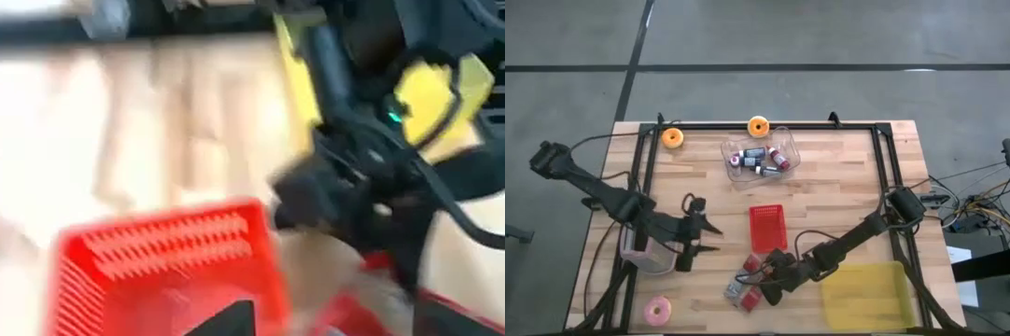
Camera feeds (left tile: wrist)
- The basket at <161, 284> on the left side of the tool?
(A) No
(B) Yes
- (B) Yes
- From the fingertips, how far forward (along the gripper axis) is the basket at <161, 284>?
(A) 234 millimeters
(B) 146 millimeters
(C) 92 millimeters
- (A) 234 millimeters
